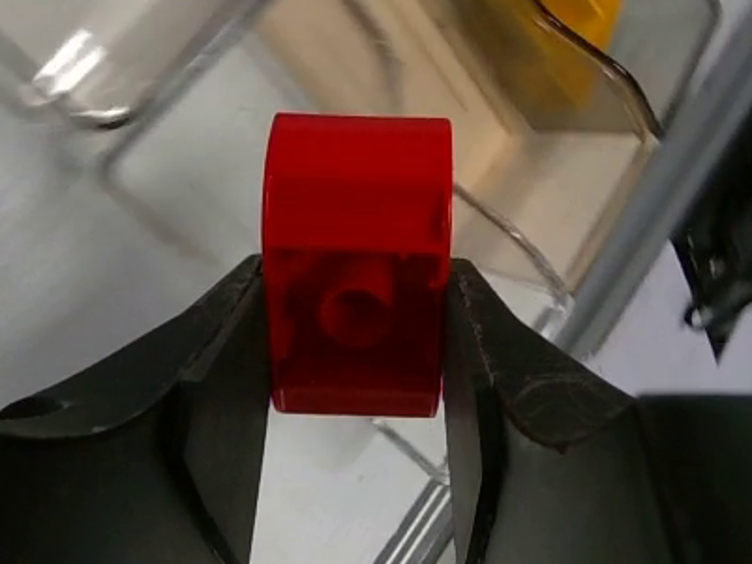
Could you tell me whether the red brick would fit into a gap 1.7 inches wide? Answer: Yes
Please tell me the depth of the tray as seen from the camera. Answer in inches. Leave out the unit. Answer: 8.6
What's the span of the red brick along its longest direction? Answer in inches. Leave out the unit. Answer: 2.2
Can you estimate how far the tray at (81,83) is from the red brick at (357,242)? Answer in inches. Leave out the unit. Answer: 5.2
